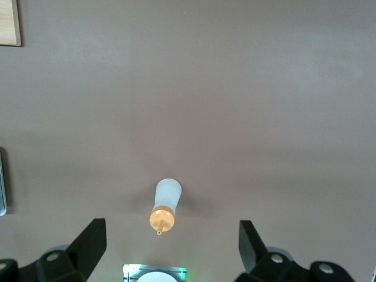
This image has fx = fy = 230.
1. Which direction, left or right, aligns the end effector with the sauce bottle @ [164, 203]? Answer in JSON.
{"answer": "left"}
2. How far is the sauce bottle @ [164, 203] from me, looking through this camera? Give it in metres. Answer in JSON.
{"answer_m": 0.515}
